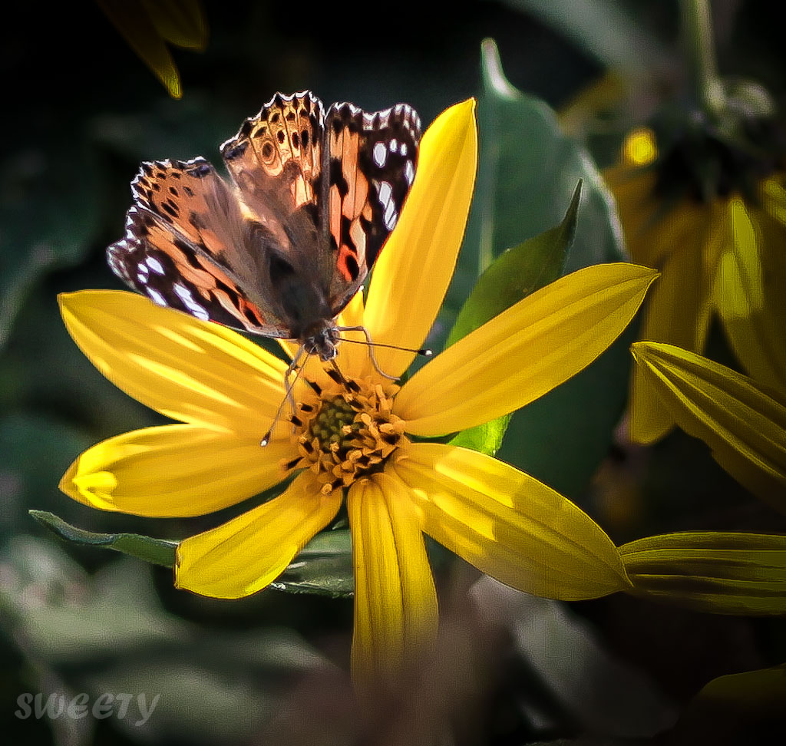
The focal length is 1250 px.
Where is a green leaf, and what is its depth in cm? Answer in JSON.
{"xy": [532, 209], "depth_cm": 17.6}
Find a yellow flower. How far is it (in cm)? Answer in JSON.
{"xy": [362, 426], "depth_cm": 16.0}
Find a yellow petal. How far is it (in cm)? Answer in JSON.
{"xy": [425, 240], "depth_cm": 15.6}
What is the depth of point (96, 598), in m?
0.192
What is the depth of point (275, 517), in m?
0.149
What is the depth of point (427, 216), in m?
0.155
